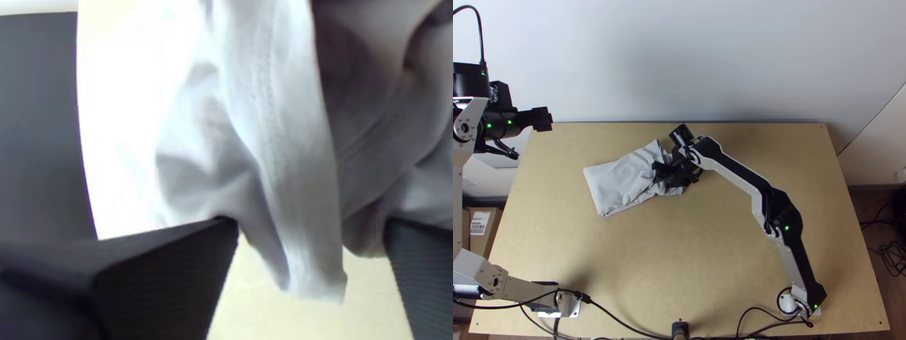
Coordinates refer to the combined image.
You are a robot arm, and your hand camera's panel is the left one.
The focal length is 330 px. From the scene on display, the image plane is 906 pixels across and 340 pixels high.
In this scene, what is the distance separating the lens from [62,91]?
136.2 centimetres

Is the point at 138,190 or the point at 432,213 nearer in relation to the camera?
the point at 432,213

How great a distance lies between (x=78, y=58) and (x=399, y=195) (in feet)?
1.785

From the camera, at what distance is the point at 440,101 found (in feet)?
0.296

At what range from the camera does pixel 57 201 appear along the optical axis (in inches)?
56.72

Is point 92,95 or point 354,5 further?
point 92,95

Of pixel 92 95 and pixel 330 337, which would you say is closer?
pixel 330 337

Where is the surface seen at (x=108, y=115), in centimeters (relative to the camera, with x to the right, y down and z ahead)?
(-15.5, -6.5, 41.0)

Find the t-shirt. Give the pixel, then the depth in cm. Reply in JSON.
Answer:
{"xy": [266, 104], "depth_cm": 9.6}

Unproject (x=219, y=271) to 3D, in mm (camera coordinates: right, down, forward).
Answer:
(-3, 34, 109)

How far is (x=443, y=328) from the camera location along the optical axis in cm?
6.7

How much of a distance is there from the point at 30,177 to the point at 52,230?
10.55 inches

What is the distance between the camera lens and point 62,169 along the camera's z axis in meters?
1.438

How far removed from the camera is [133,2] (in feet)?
1.006

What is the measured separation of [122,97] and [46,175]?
1.269 metres

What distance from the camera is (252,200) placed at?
118 millimetres

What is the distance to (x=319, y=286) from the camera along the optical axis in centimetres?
11.4
